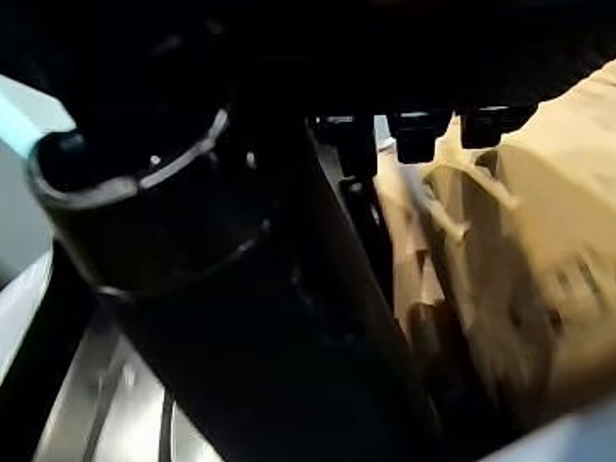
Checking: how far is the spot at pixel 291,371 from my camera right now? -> approximately 0.069 metres
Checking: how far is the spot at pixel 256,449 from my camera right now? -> approximately 0.074 metres
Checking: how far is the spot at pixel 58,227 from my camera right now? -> approximately 0.061 metres
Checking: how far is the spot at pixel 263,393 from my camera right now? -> approximately 0.069 metres
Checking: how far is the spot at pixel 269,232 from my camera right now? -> approximately 0.064 metres
